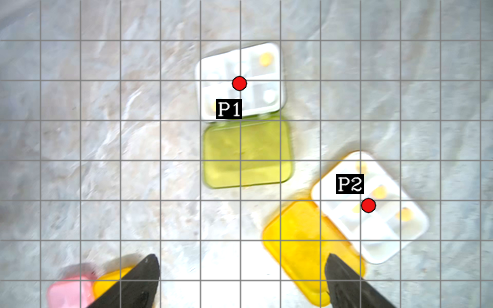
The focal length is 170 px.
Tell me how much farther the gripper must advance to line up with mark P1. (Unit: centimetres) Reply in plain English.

Something like 15.2 centimetres.

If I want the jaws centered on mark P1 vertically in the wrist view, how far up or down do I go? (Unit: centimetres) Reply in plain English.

About 7.6 centimetres up.

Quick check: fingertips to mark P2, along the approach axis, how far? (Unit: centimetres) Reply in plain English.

Close to 8.4 centimetres.

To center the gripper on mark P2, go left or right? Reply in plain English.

From what I can see, right.

